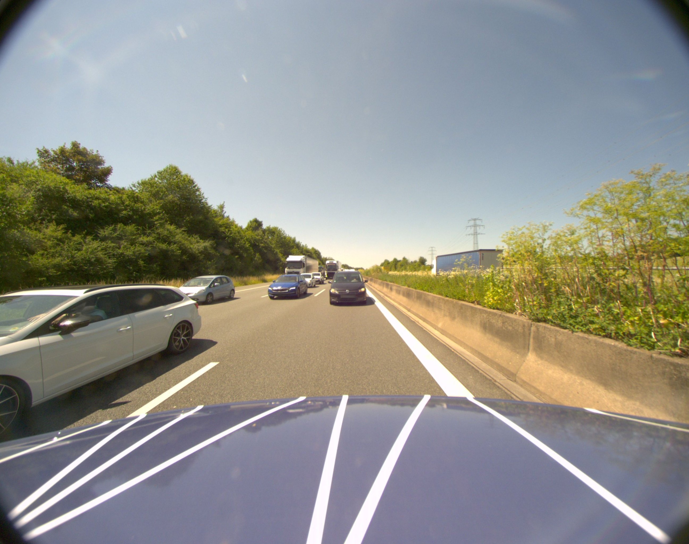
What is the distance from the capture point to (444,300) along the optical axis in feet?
21.4

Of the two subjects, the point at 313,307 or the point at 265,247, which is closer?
the point at 313,307

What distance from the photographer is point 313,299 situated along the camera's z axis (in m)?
14.8

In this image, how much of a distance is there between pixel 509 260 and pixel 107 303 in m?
6.34

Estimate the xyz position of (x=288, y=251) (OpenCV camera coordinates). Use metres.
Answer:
(-17.53, -7.11, 74.17)

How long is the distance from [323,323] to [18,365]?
20.1ft

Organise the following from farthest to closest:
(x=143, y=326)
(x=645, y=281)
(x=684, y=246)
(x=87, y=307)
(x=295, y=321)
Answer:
(x=295, y=321) > (x=143, y=326) > (x=87, y=307) > (x=645, y=281) > (x=684, y=246)

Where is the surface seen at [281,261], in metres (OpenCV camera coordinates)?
(-16.10, -3.33, 61.00)

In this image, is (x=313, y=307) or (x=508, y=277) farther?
(x=313, y=307)

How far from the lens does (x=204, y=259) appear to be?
2834 centimetres

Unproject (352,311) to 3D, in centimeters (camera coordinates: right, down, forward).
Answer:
(27, 157, 1040)

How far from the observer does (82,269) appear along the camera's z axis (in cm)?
1533

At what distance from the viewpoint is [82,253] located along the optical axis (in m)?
15.4

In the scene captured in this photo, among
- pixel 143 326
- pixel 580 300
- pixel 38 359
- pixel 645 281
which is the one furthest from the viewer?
pixel 143 326

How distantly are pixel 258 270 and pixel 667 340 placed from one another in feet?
163

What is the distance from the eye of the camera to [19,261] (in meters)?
11.9

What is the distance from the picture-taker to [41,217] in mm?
16225

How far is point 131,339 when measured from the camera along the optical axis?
12.2ft

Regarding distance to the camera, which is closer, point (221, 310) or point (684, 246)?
point (684, 246)

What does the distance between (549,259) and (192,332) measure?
6556 mm

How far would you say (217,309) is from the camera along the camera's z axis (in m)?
11.7

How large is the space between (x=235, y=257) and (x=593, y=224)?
3659cm

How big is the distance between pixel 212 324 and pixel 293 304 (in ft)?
16.7
